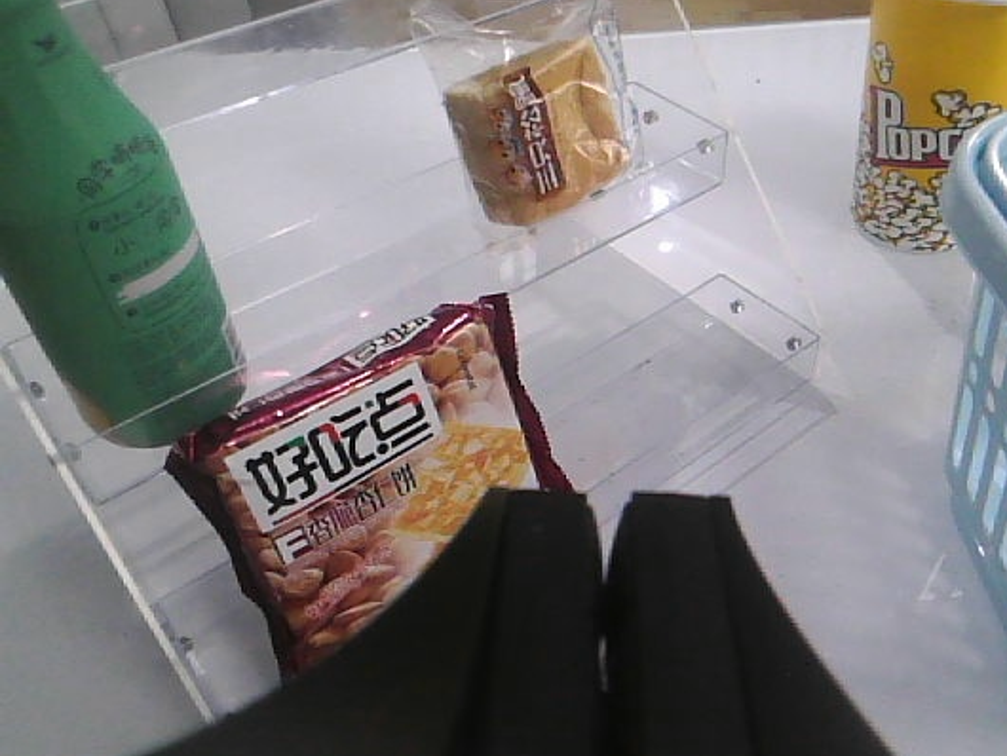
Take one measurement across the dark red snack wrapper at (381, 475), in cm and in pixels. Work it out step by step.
Physical size ≈ 13.4 cm
Opposite edges: (232, 560), (524, 394)
Apparent size = √((524 − 232)² + (560 − 394)²) = 336 px
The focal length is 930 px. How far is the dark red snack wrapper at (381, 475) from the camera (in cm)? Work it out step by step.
Distance = focal length × physical size ÷ apparent size = 930 × 13.4 ÷ 336 = 37.1 cm
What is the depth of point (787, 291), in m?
0.597
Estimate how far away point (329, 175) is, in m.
0.711
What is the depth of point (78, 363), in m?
0.340
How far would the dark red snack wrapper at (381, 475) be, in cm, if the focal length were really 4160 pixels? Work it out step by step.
Distance = focal length × physical size ÷ apparent size = 4160 × 13.4 ÷ 336 = 165.9 cm
